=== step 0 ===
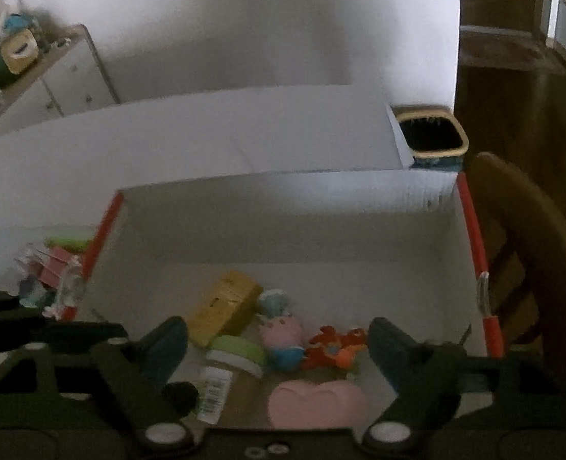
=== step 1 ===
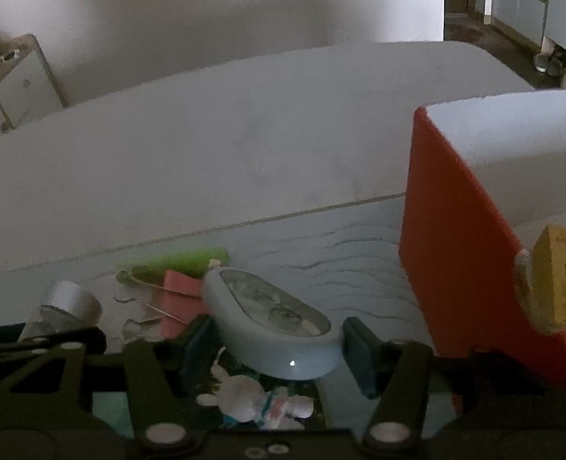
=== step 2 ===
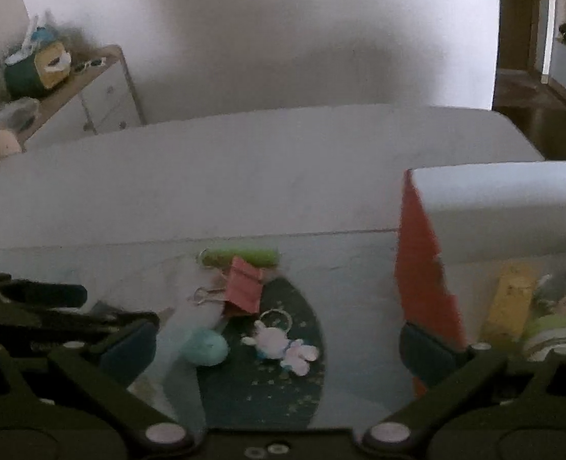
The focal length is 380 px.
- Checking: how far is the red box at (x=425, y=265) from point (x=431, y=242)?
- Close to 1.9 centimeters.
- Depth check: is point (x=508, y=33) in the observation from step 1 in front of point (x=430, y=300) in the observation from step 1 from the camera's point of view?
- Nope
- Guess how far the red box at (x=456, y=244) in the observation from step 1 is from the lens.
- Roughly 14.2 centimeters.
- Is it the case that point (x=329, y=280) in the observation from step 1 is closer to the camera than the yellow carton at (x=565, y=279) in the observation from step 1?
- Nope
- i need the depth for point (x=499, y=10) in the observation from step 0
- It's about 179.4 centimeters away.
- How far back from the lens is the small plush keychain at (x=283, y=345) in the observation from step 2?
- I'd say 26.7 centimeters.
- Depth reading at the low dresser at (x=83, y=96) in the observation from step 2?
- I'd estimate 85.1 centimeters.
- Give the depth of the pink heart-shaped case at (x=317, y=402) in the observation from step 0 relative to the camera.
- The camera is 22.7 centimeters from the pink heart-shaped case at (x=317, y=402) in the observation from step 0.
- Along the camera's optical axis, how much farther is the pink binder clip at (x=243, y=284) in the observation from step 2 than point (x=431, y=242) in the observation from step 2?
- I'd say 10.2 centimeters.
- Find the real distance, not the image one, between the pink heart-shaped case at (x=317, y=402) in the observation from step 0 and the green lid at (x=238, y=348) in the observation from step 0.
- The distance is about 6.6 centimeters.
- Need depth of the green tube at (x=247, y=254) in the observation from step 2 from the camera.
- Close to 34.0 centimeters.
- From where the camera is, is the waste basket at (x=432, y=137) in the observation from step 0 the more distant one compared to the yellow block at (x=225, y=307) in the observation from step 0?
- Yep
